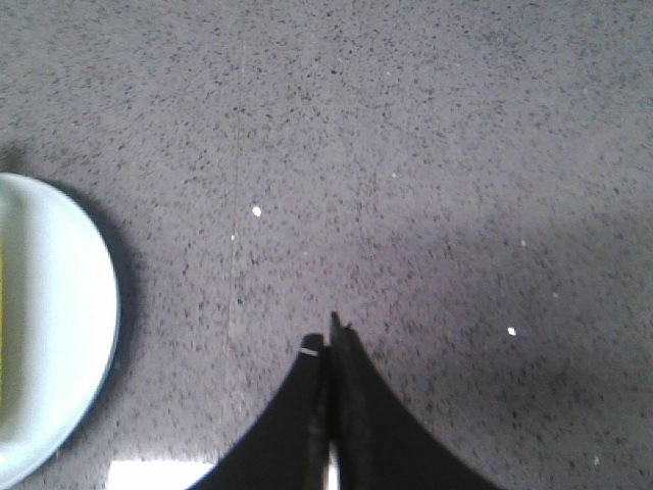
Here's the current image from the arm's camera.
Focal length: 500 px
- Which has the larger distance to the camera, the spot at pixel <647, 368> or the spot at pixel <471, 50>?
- The spot at pixel <471, 50>.
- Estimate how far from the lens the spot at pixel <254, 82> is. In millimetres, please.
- About 326 mm.
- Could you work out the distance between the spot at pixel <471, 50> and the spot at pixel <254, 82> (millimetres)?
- About 138 mm.
